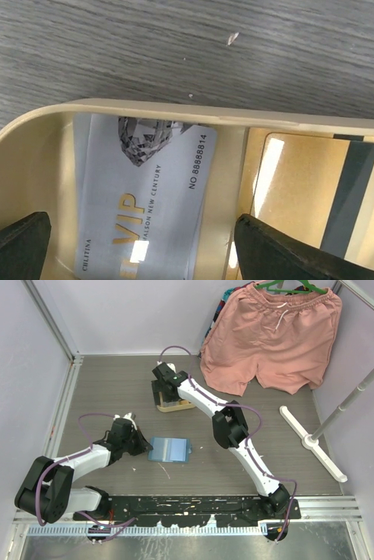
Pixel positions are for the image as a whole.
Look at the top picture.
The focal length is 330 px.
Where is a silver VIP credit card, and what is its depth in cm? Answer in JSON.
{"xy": [147, 185], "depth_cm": 14.8}
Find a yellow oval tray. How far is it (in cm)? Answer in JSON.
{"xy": [10, 147], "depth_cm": 12.3}
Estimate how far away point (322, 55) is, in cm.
13.6
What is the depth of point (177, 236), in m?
0.155
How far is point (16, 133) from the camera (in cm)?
11.8
